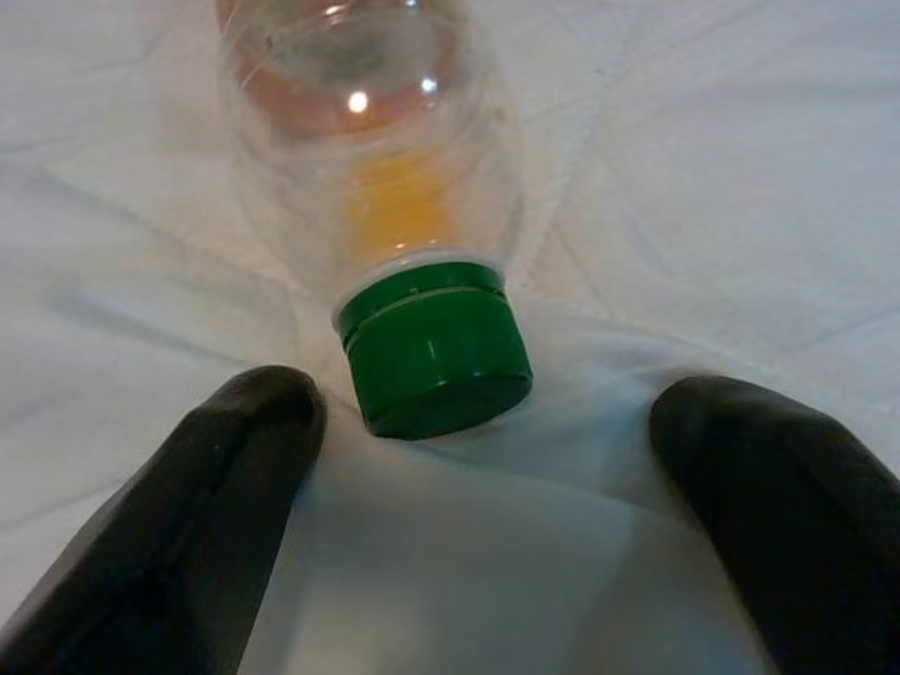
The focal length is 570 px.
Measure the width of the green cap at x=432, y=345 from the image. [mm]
28 mm

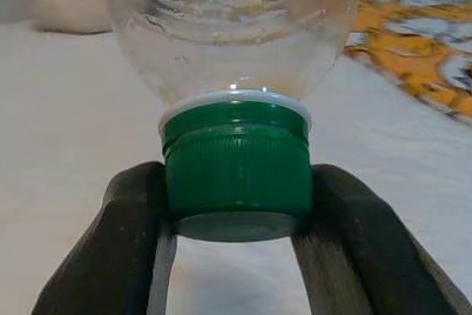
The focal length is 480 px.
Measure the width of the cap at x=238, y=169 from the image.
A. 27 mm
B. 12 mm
A. 27 mm

